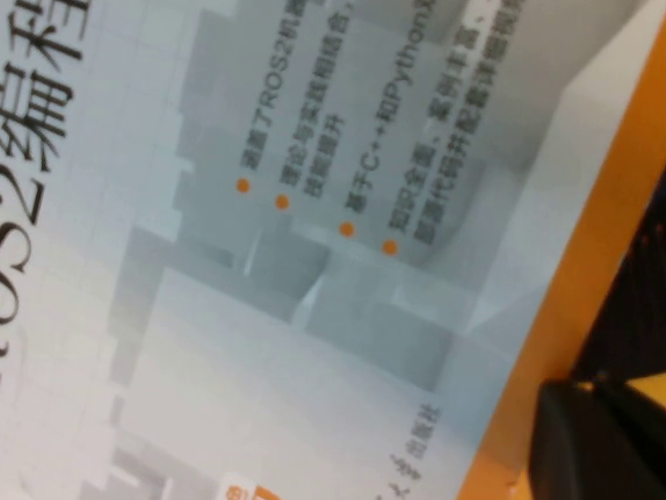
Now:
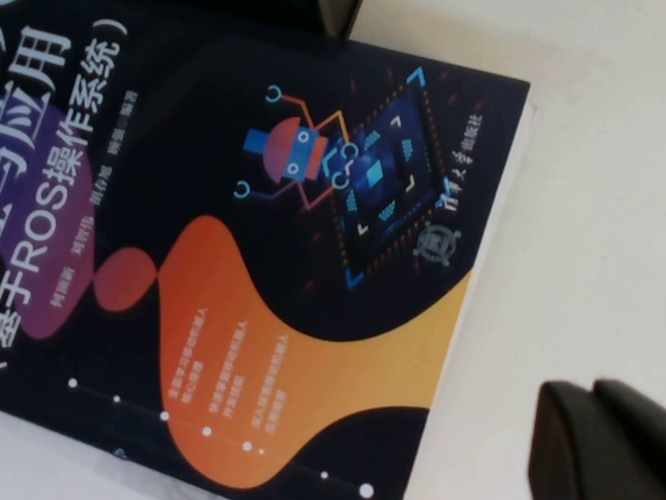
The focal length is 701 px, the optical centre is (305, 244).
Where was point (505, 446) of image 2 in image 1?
out of view
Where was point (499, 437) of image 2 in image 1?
out of view
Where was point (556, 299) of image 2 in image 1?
out of view
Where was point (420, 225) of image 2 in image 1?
out of view
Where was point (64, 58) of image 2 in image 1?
out of view
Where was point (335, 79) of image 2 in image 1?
out of view
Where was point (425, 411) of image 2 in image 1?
out of view
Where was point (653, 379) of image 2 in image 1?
out of view
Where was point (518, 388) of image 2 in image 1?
out of view
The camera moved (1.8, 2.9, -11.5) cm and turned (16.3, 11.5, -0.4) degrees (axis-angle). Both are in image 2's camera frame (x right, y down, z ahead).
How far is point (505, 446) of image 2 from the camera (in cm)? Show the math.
Same point in image 1: out of view, so can't triangulate
Depth ~ 28.1 cm
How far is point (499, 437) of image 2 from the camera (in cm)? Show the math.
Same point in image 1: out of view, so can't triangulate
Depth ~ 28.2 cm
